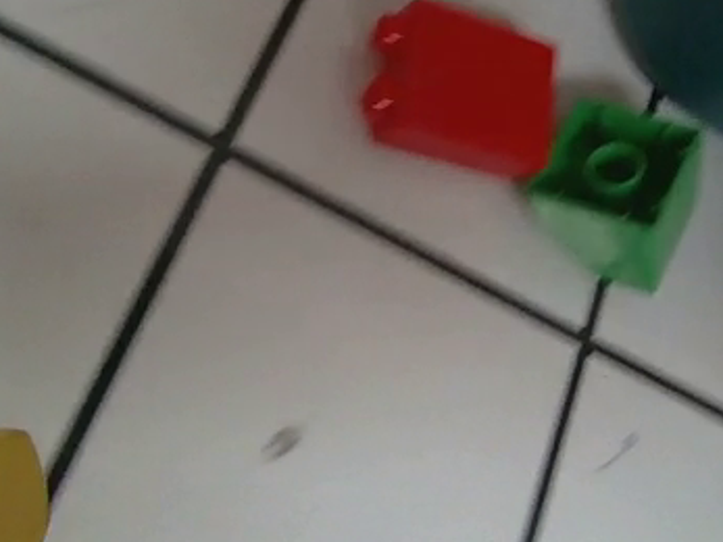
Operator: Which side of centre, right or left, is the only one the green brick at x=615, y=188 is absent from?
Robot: left
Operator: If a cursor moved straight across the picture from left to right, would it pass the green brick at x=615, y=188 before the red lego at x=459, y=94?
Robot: no
